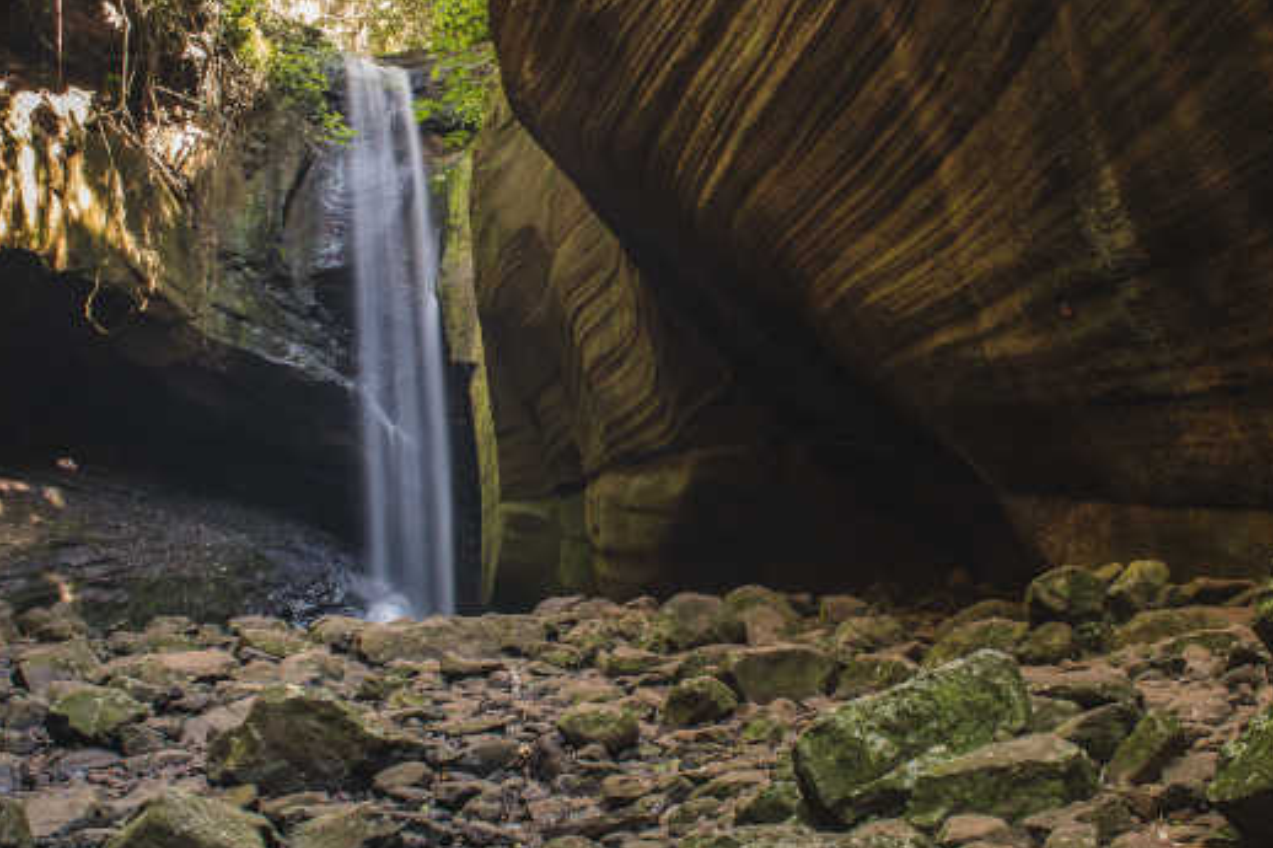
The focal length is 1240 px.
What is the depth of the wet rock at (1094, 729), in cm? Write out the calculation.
Opposite edges: (1131, 702), (1089, 757)
Actual span: about 23.8 cm
Apparent span = sqrt((1131 - 1089)^2 + (757 - 702)^2) = 69 px
Depth = focal length * actual span / apparent span = 1240 * 23.8 / 69 = 427.7 cm
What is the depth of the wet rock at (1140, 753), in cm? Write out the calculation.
Opposite edges: (1172, 711), (1112, 786)
Actual span: about 31.1 cm
Apparent span = sqrt((1172 - 1112)^2 + (786 - 711)^2) = 96 px
Depth = focal length * actual span / apparent span = 1240 * 31.1 / 96 = 401.7 cm
